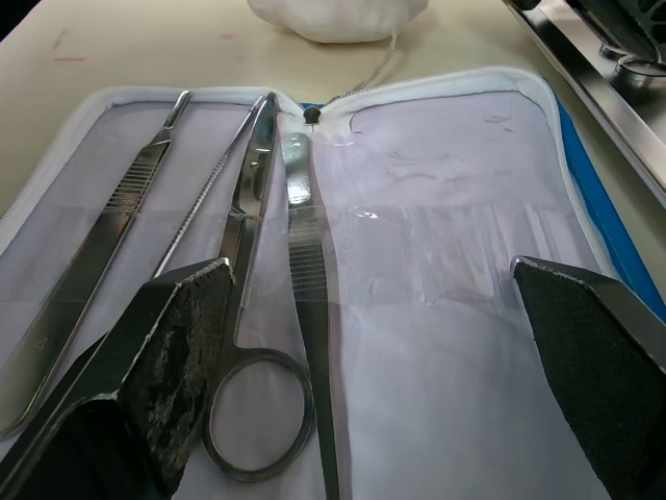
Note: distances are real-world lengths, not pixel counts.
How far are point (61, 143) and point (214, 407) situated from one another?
0.372 feet

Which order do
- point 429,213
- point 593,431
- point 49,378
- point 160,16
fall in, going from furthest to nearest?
point 160,16 > point 429,213 > point 49,378 > point 593,431

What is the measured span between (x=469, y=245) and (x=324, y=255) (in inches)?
1.53

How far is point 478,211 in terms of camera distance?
0.376 feet

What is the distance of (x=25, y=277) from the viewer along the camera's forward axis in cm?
11.0

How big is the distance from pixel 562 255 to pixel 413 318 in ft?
0.140

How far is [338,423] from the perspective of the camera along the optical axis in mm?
85

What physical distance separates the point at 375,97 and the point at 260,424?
11.4cm

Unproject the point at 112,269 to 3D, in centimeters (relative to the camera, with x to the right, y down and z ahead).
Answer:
(-6.0, 0.7, 11.1)

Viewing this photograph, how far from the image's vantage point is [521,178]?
121mm

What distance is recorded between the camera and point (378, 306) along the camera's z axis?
0.100 m

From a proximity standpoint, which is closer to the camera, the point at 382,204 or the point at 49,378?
the point at 49,378

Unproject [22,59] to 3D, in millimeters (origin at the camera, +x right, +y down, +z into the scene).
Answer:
(-173, -102, 224)

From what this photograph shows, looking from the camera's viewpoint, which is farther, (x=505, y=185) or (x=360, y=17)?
(x=360, y=17)

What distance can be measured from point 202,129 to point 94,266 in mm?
63

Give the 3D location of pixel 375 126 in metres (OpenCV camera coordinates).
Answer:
(0.015, -0.041, 0.143)

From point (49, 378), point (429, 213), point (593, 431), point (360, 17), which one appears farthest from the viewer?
point (360, 17)

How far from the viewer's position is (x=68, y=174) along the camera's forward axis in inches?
5.33

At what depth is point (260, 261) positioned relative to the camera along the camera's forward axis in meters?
0.111

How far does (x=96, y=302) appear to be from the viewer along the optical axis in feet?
0.342

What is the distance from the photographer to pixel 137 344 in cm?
5.9

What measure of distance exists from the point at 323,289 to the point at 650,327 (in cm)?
6.7

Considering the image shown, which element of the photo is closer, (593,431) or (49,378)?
(593,431)
